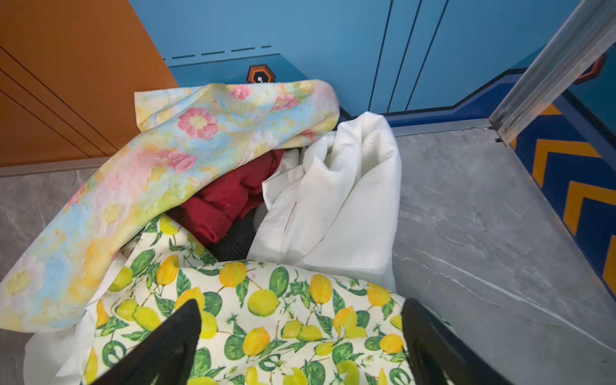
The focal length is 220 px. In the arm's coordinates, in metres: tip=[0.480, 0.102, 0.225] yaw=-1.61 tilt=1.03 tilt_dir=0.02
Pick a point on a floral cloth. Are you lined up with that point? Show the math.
Floral cloth: pixel (159, 173)
Spot straight below the gripper: (311, 319)
Error right in the image ≈ -0.151 m
Error up in the image ≈ 0.124 m
Image right, in the arm's axes = (cos(yaw), sin(yaw)) = (cos(-1.61), sin(-1.61)) = (-0.039, -0.999)
Image up, in the arm's axes = (-sin(yaw), cos(yaw)) = (0.999, -0.039)
Move = error right · image right + error up · image up = -0.151 · (-0.039, -0.999) + 0.124 · (0.999, -0.039) = (0.130, 0.146) m
Goal = tip + move = (0.480, 0.102) + (0.130, 0.146) = (0.610, 0.248) m
Distance to move = √(0.130² + 0.146²) = 0.195 m
Lined up (within 0.02 m)? 0.195 ≥ 0.02, so no
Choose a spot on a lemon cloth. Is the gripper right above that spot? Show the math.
Lemon cloth: pixel (266, 317)
Spot straight below the gripper: (311, 319)
Error right in the image ≈ -0.037 m
Error up in the image ≈ 0.002 m
Image right, in the arm's axes = (cos(yaw), sin(yaw)) = (cos(-1.61), sin(-1.61)) = (-0.039, -0.999)
Image up, in the arm's axes = (-sin(yaw), cos(yaw)) = (0.999, -0.039)
Move = error right · image right + error up · image up = -0.037 · (-0.039, -0.999) + 0.002 · (0.999, -0.039) = (0.003, 0.037) m
Goal = tip + move = (0.480, 0.102) + (0.003, 0.037) = (0.483, 0.139) m
Distance to move = √(0.003² + 0.037²) = 0.037 m
Lined up (within 0.02 m)? 0.037 ≥ 0.02, so no
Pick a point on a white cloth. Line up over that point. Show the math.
White cloth: pixel (340, 200)
Spot straight below the gripper: (311, 319)
Error right in the image ≈ 0.034 m
Error up in the image ≈ 0.097 m
Image right, in the arm's axes = (cos(yaw), sin(yaw)) = (cos(-1.61), sin(-1.61)) = (-0.039, -0.999)
Image up, in the arm's axes = (-sin(yaw), cos(yaw)) = (0.999, -0.039)
Move = error right · image right + error up · image up = 0.034 · (-0.039, -0.999) + 0.097 · (0.999, -0.039) = (0.096, -0.038) m
Goal = tip + move = (0.480, 0.102) + (0.096, -0.038) = (0.576, 0.064) m
Distance to move = √(0.096² + (-0.038)²) = 0.103 m
Already lined up (within 0.02 m)? 0.103 ≥ 0.02, so no
